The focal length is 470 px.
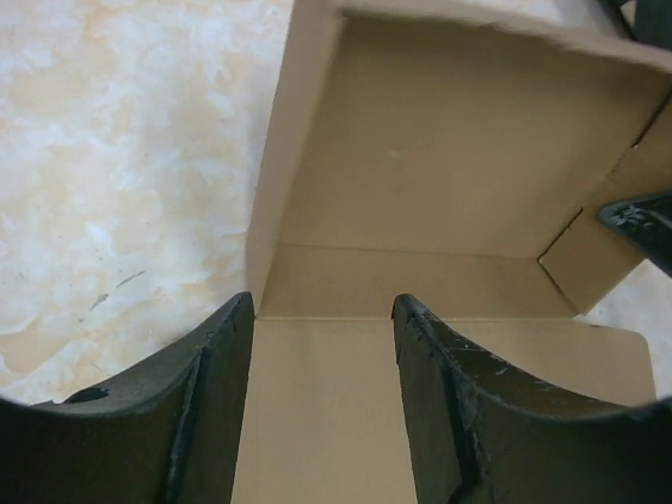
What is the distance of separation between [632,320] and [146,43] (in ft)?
1.538

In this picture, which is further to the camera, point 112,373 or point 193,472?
point 112,373

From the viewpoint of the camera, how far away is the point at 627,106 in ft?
0.927

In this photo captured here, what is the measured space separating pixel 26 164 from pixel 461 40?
277 millimetres

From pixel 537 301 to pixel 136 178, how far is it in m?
0.313

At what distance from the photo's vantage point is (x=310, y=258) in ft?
1.071

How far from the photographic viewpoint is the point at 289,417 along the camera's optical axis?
0.943 ft

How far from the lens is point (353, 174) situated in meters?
0.292

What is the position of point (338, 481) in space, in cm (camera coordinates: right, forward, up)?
(0.1, 29.5, -14.5)

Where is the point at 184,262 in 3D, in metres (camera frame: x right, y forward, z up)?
(-0.102, 0.311, -0.007)

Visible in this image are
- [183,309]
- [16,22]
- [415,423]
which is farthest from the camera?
[16,22]

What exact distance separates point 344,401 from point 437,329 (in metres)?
0.208

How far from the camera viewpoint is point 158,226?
0.312m

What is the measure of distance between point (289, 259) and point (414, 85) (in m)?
0.141

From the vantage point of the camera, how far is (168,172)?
1.068ft

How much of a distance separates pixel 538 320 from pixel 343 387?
0.161 metres

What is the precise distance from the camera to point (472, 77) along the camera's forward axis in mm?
245

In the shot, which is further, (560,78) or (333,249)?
(333,249)

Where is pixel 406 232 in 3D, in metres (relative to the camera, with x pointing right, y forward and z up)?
(0.051, 0.342, 0.014)

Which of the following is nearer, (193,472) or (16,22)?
(193,472)

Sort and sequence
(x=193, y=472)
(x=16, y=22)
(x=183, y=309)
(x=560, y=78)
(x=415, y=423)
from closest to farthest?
1. (x=193, y=472)
2. (x=415, y=423)
3. (x=560, y=78)
4. (x=183, y=309)
5. (x=16, y=22)

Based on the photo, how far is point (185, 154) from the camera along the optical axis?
333mm

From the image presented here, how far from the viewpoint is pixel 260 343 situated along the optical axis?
11.31 inches
